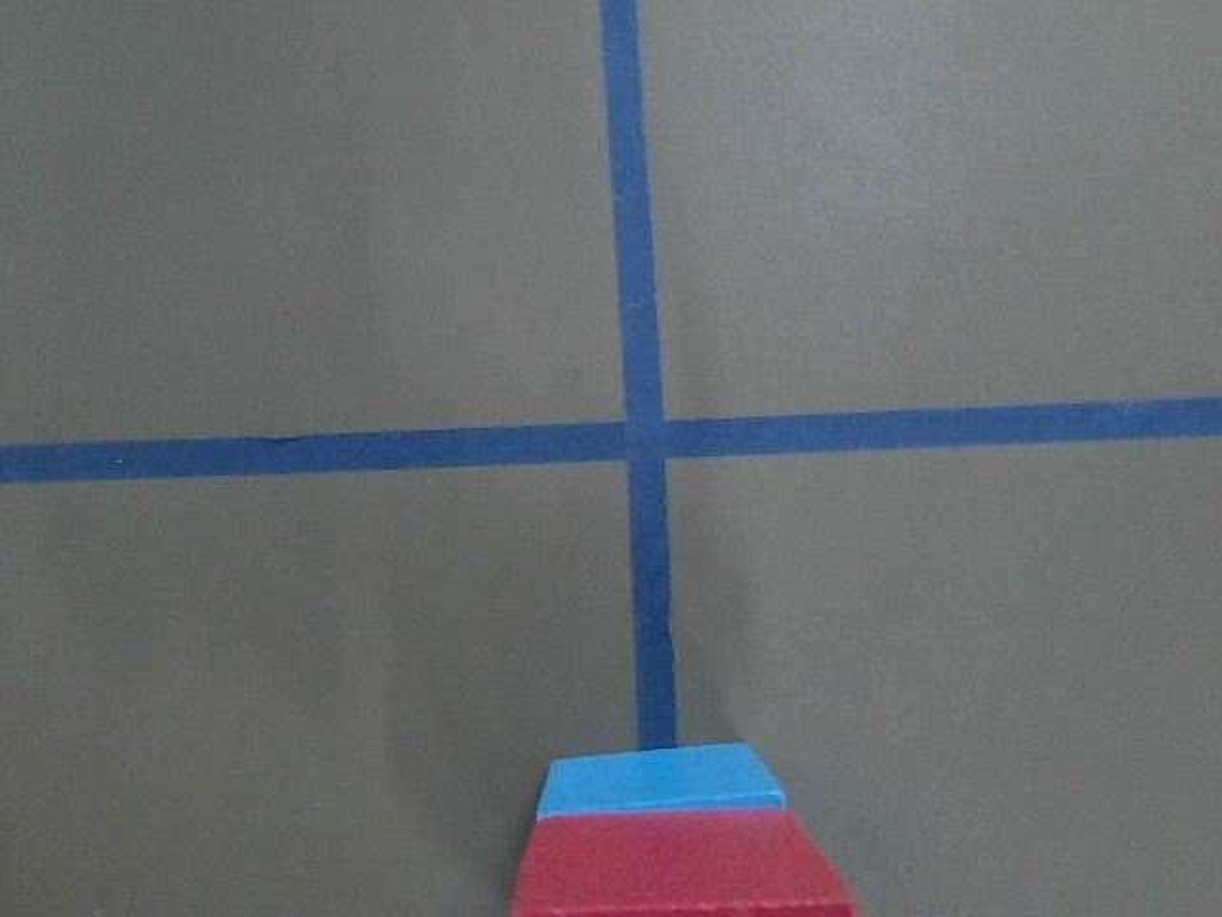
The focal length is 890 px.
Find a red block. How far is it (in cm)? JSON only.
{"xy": [711, 860], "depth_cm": 14.5}
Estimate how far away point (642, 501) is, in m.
0.23
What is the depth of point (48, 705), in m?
0.23
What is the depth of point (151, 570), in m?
0.23
